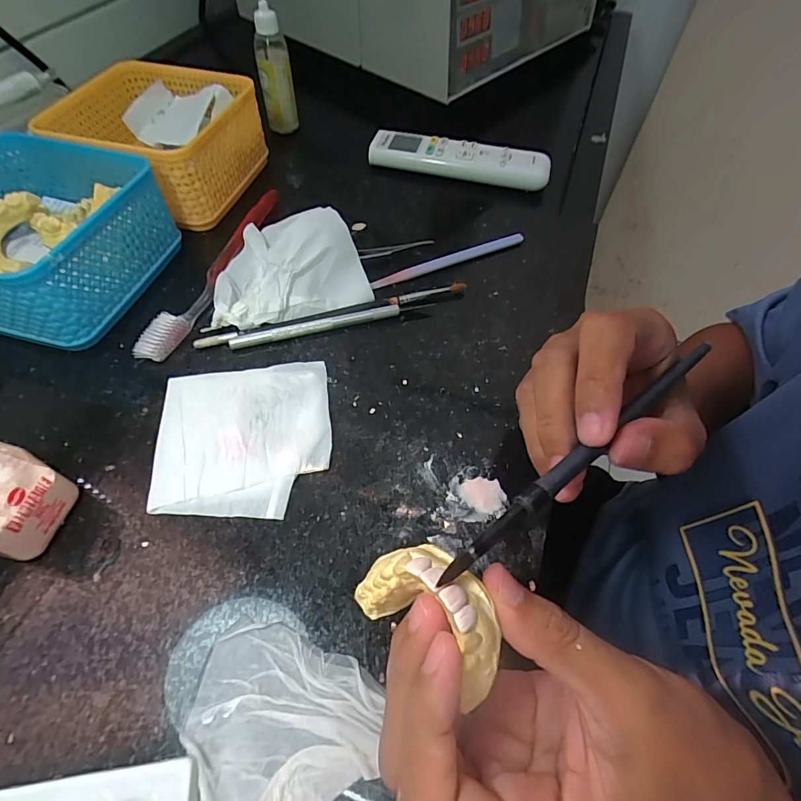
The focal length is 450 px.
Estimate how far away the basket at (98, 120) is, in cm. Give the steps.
Edges: (59, 99), (231, 209)
True size across the line of sight ≈ 17.1 cm
Size in the image = √((231 - 59)² + (209 - 99)²) = 204 px
Depth = focal length × true size / size in the image = 450 × 17.1 / 204 = 37.7 cm
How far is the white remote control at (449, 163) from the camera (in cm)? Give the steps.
Edges: (369, 145), (550, 174)
True size across the line of sight ≈ 18.6 cm
Size in the image = √((550 - 369)² + (174 - 145)²) = 183 px
Depth = focal length × true size / size in the image = 450 × 18.6 / 183 = 45.7 cm
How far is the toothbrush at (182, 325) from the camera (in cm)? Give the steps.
Edges: (277, 199), (136, 359)
True size across the line of sight ≈ 15.6 cm
Size in the image = √((277 - 136)² + (359 - 199)²) = 213 px
Depth = focal length × true size / size in the image = 450 × 15.6 / 213 = 33.0 cm
